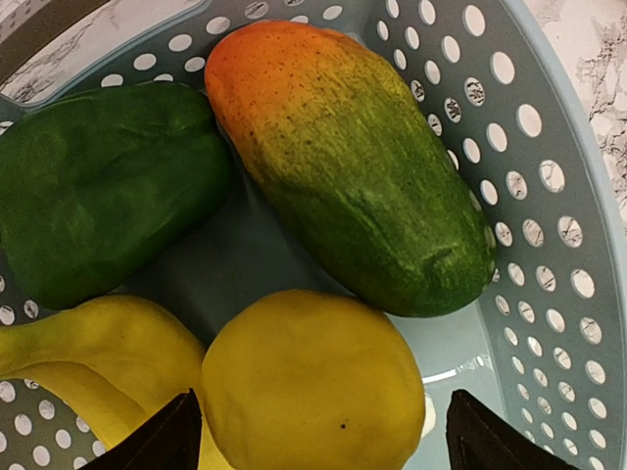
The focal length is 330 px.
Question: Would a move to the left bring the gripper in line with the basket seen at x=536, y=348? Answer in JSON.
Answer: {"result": false}

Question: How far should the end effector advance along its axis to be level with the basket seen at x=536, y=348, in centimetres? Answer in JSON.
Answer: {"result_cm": 1.1}

